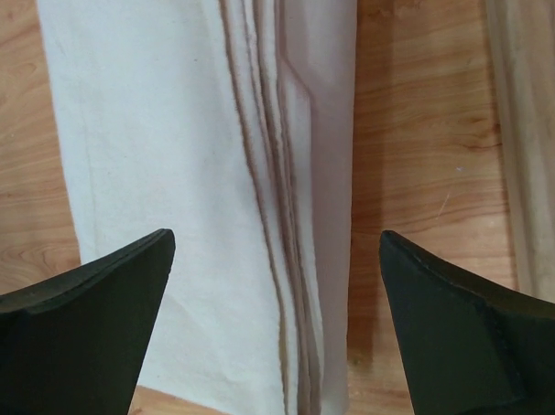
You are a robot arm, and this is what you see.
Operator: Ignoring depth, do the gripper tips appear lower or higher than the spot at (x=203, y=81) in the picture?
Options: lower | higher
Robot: lower
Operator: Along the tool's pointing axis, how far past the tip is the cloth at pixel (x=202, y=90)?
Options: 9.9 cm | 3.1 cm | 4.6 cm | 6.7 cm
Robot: 6.7 cm
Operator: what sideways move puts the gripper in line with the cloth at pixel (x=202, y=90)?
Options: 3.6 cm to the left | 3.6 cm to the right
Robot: 3.6 cm to the left
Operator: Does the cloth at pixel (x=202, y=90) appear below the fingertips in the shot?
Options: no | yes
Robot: no
